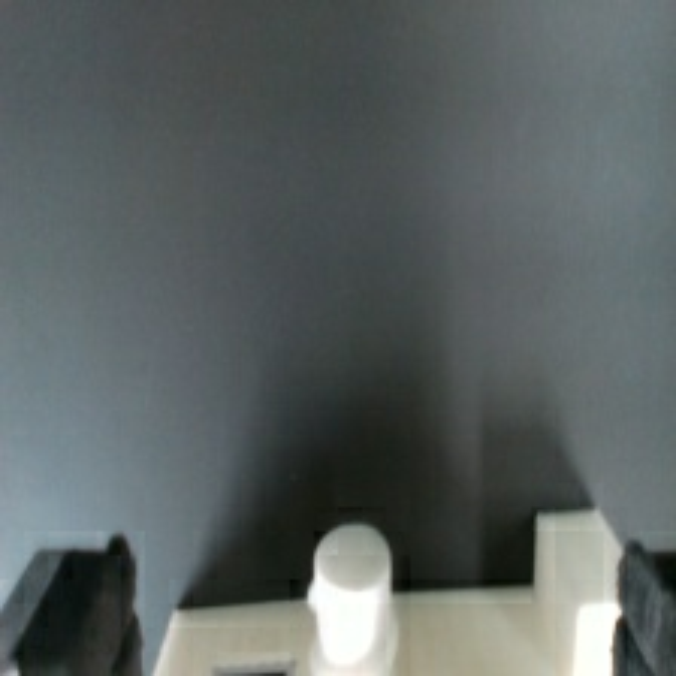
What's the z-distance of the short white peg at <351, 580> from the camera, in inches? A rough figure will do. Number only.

5

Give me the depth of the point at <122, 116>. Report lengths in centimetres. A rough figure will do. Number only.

14

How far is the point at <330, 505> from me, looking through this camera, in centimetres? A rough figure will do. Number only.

15

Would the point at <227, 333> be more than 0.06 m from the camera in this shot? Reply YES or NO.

YES

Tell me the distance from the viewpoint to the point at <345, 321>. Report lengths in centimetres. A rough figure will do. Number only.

15

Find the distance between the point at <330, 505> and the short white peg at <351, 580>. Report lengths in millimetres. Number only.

36

